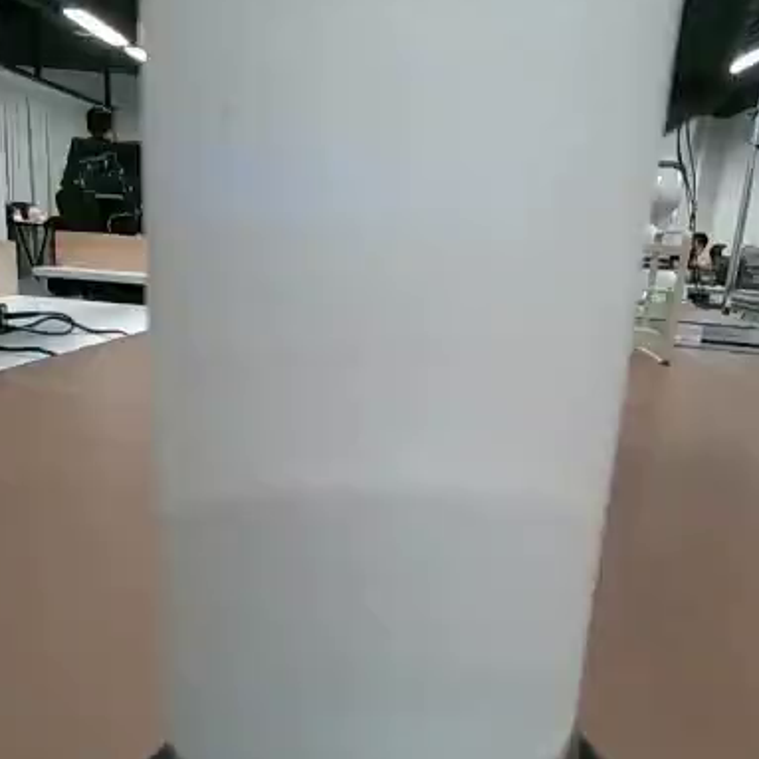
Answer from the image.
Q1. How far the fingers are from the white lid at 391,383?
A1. roughly 96 mm

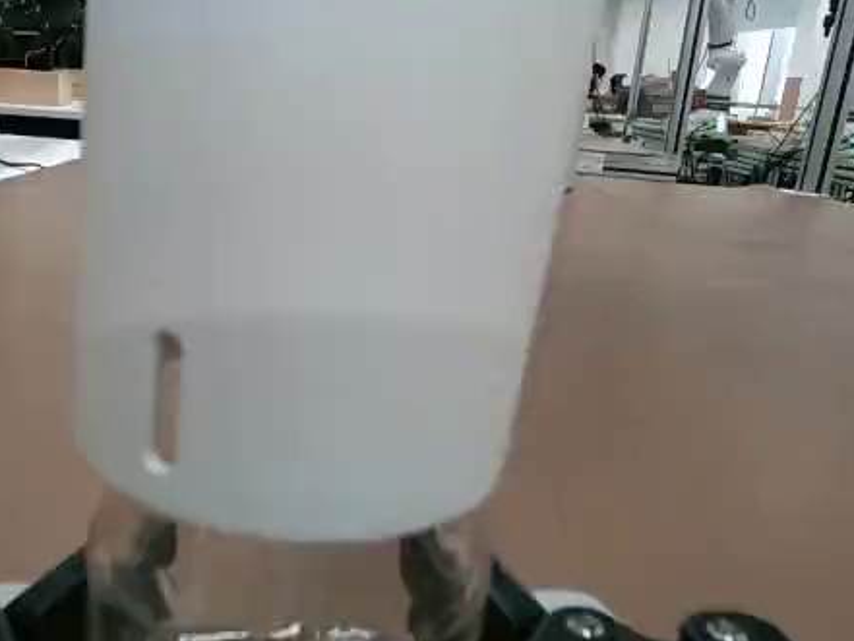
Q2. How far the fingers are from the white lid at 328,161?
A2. roughly 98 mm

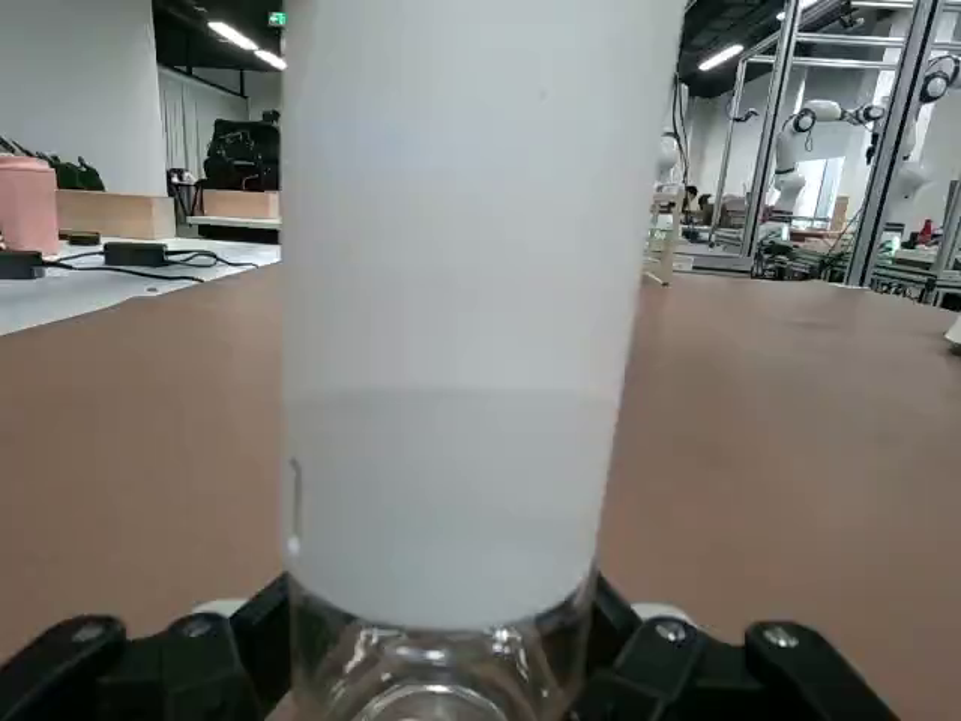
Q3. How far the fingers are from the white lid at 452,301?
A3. roughly 96 mm

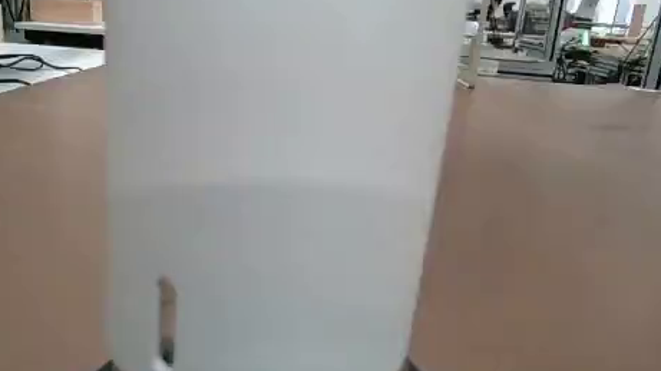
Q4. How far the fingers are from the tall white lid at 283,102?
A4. roughly 96 mm

